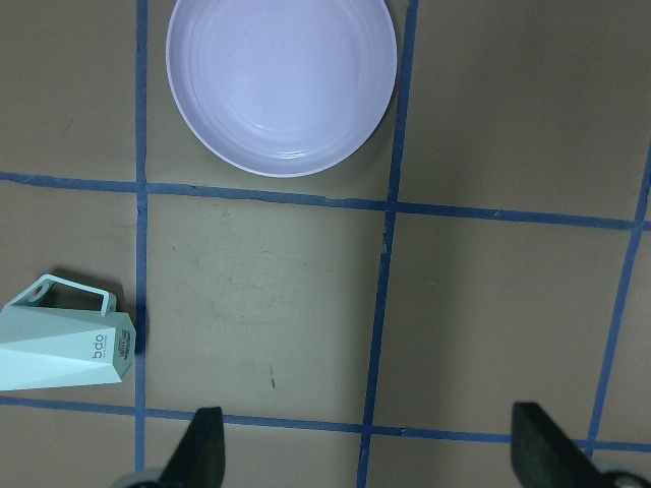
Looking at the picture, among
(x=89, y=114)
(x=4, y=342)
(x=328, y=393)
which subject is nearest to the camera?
(x=4, y=342)

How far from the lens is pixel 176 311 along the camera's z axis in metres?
0.479

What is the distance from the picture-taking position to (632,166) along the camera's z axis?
1.463 feet

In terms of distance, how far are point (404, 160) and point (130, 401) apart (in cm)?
37.7

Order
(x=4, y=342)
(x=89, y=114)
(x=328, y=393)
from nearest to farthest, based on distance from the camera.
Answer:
1. (x=4, y=342)
2. (x=89, y=114)
3. (x=328, y=393)

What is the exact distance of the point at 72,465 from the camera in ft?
1.685

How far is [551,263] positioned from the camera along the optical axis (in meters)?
0.466

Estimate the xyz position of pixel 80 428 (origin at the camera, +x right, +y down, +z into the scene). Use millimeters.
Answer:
(-265, 196, 505)

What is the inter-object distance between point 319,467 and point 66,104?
447 millimetres

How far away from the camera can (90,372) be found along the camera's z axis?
42.3 centimetres

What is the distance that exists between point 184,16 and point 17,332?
31.4 centimetres

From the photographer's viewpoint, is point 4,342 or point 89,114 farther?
point 89,114

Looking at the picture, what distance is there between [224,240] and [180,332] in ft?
0.355

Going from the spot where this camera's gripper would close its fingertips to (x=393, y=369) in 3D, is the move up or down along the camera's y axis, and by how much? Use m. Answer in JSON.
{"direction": "down", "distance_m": 0.071}

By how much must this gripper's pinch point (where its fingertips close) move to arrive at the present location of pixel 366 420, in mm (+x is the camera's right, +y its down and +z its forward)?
(28, 128, 340)

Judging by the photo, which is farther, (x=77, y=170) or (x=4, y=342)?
(x=77, y=170)

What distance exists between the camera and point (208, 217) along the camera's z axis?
460mm

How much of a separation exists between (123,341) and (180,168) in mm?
173

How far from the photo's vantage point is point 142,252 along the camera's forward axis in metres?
0.468

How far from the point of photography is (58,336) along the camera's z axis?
0.419 meters

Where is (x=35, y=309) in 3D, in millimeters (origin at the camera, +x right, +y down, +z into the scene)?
(-272, 59, 436)

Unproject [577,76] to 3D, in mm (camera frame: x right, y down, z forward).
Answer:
(228, -155, 431)

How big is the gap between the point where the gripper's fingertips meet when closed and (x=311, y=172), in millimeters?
295

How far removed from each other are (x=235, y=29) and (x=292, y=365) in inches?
12.88

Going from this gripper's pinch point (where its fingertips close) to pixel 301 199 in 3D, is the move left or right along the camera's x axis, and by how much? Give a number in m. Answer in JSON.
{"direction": "left", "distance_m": 0.038}

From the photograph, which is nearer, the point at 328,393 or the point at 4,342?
the point at 4,342

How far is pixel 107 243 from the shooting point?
1.528 feet
